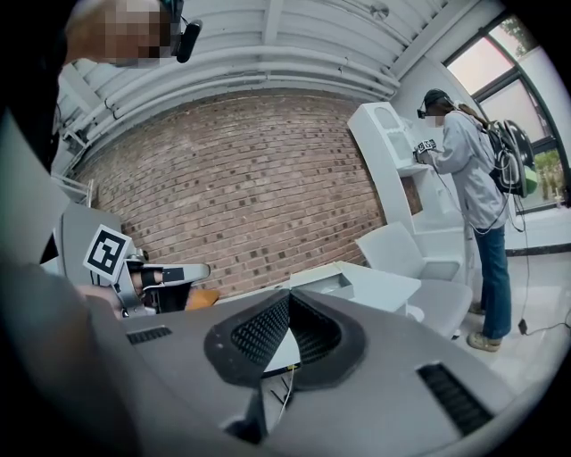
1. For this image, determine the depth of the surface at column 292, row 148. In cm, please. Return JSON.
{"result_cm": 101.7}
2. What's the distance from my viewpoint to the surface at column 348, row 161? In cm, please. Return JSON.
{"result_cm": 111.5}
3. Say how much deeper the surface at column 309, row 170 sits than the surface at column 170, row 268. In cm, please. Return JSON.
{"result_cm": 87.2}
